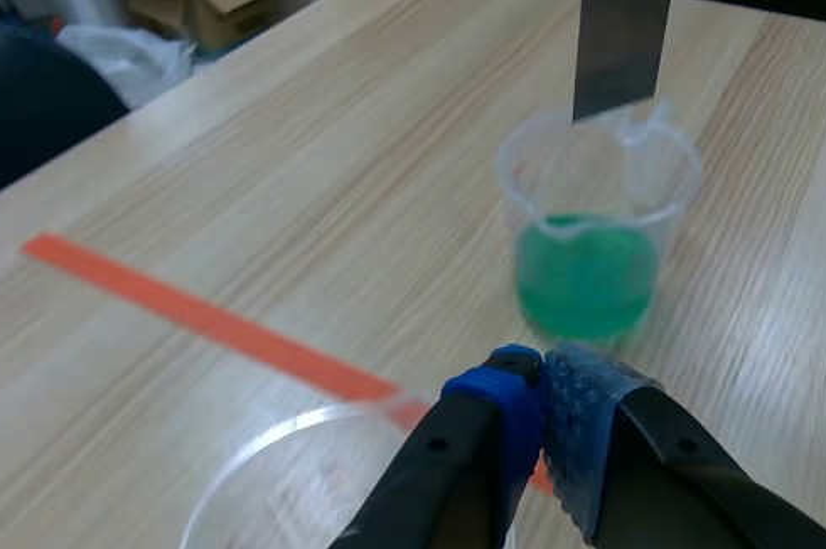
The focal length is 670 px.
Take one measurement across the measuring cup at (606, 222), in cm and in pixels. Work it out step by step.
Actual size ~ 7.6 cm
Edges: (513, 231), (679, 216)
Size in the image = sqrt((679 - 513)**2 + (231 - 216)**2) = 167 px
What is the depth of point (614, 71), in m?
0.27
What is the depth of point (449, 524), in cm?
8.2
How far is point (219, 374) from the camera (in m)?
0.33
